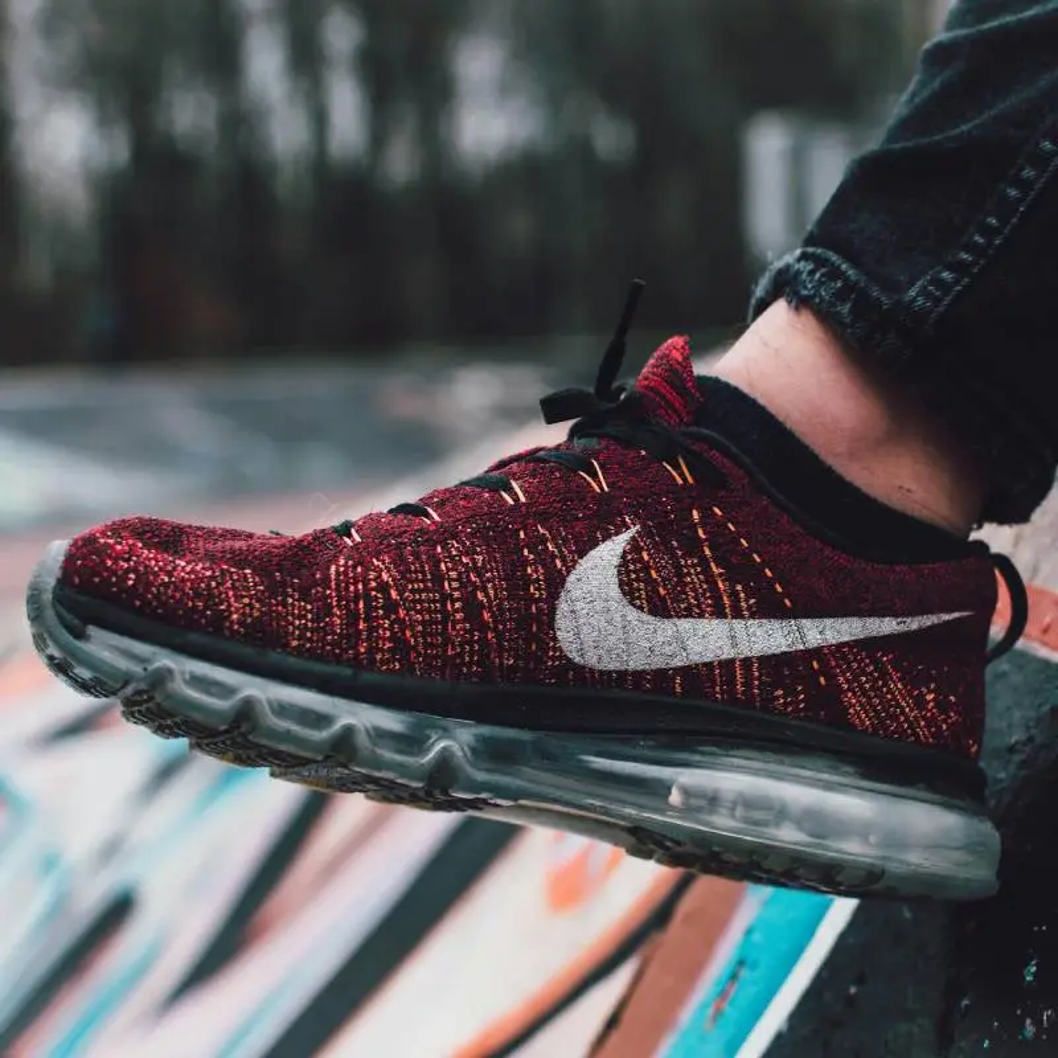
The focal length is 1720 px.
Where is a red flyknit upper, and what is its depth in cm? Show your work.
Pixel: (525, 570)
Edges: (69, 550), (988, 616)
Size in the image = √((988 - 69)² + (616 - 550)²) = 921 px
Actual size ≈ 27.8 cm
Distance from the camera = focal length · actual size / size in the image = 1720 · 27.8 / 921 = 51.9 cm
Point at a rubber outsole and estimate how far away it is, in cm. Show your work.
Pixel: (549, 775)
Edges: (46, 663), (992, 868)
Size in the image = √((992 - 46)² + (868 - 663)²) = 968 px
Actual size ≈ 28.3 cm
Distance from the camera = focal length · actual size / size in the image = 1720 · 28.3 / 968 = 50.3 cm
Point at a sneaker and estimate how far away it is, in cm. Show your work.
Pixel: (591, 647)
Edges: (28, 599), (980, 679)
Size in the image = √((980 - 28)² + (679 - 599)²) = 955 px
Actual size ≈ 28.5 cm
Distance from the camera = focal length · actual size / size in the image = 1720 · 28.5 / 955 = 51.3 cm
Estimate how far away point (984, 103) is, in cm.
50.0
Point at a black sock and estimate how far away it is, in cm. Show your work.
Pixel: (816, 483)
Edges: (700, 388), (940, 560)
Size in the image = √((940 - 700)² + (560 - 388)²) = 295 px
Actual size ≈ 9.1 cm
Distance from the camera = focal length · actual size / size in the image = 1720 · 9.1 / 295 = 53.1 cm
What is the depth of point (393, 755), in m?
0.492
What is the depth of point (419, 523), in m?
0.523
